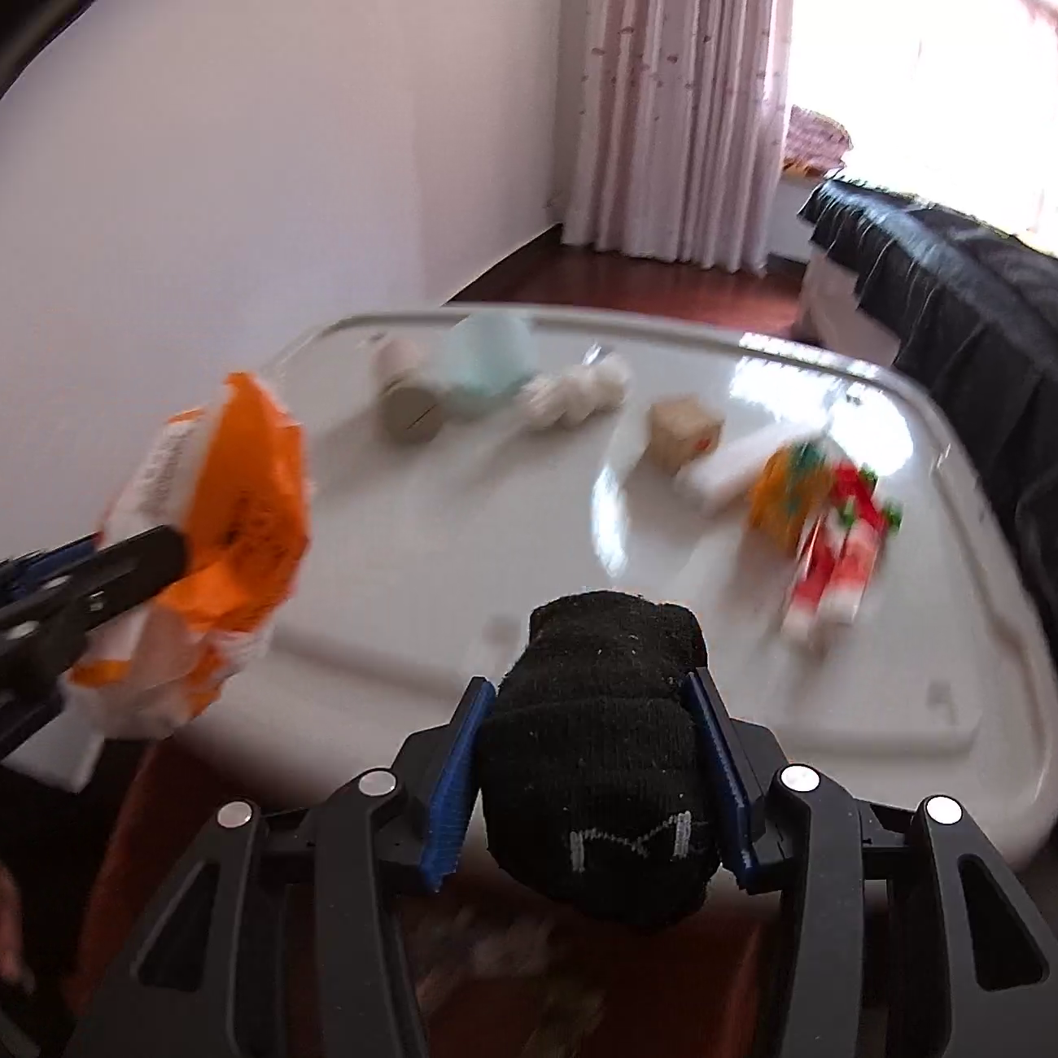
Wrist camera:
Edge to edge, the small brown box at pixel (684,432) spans 51 millimeters.
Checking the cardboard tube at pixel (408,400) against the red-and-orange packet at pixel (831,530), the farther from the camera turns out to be the cardboard tube.
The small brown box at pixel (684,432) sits 288 millimeters from the camera.
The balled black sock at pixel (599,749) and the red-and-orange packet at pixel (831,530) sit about 216 millimeters from each other.
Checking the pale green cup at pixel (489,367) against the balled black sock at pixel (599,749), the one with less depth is the balled black sock.
